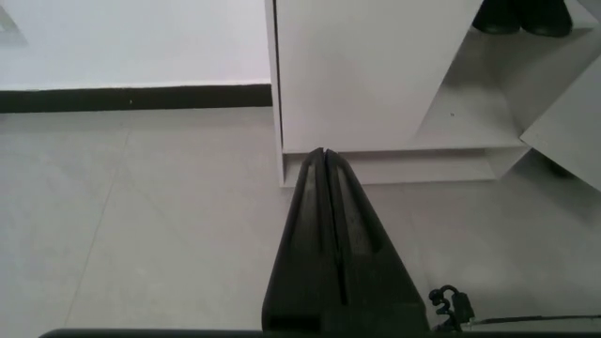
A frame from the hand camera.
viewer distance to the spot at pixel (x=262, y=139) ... 60.4 centimetres
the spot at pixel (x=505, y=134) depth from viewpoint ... 47.6 centimetres
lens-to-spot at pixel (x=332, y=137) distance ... 43.2 centimetres
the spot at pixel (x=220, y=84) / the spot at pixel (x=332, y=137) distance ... 28.6 centimetres
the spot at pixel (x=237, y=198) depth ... 53.6 centimetres
